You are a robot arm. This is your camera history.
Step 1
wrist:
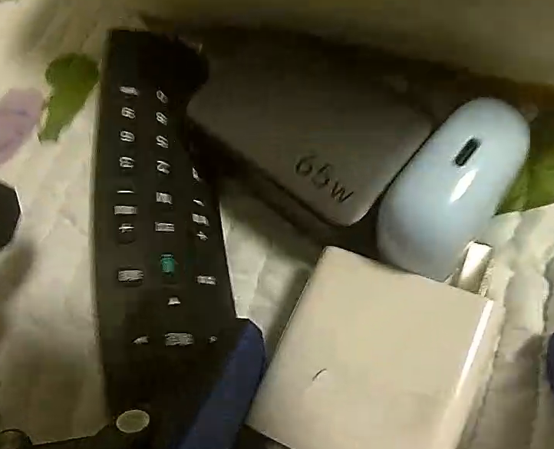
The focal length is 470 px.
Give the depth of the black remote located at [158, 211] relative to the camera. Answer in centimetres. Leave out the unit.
13.3

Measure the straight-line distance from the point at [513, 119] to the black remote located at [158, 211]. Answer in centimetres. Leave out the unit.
9.8

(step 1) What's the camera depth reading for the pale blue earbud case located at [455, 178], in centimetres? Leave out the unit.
9.5

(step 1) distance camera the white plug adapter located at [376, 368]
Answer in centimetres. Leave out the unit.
10.1

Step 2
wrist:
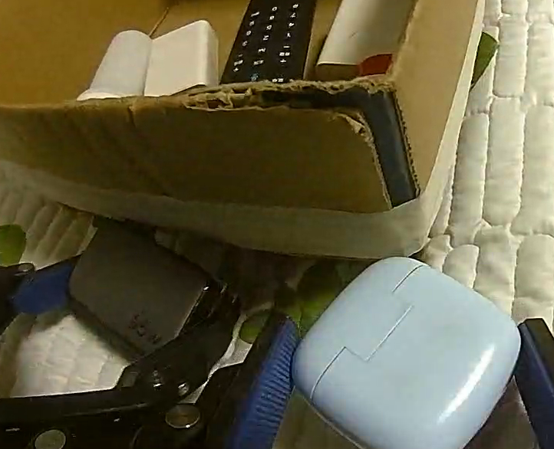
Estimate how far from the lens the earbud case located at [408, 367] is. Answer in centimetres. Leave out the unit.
9.9

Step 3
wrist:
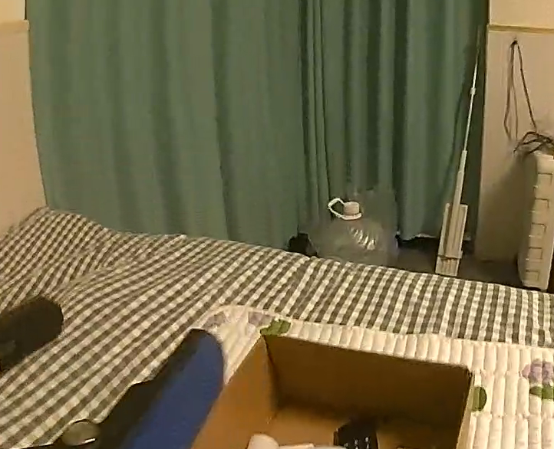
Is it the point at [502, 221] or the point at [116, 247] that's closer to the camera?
point at [116, 247]

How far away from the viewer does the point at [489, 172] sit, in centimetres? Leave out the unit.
208.8

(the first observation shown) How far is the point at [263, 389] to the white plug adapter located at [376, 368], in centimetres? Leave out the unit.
2.9

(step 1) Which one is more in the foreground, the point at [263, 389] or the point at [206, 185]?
point at [263, 389]

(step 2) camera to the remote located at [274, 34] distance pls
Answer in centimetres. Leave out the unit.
22.6

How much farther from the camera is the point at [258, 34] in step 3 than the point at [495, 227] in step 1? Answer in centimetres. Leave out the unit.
181.9

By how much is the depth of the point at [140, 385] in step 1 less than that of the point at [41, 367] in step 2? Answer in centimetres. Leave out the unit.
9.4

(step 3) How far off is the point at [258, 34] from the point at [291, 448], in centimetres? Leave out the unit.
182.2

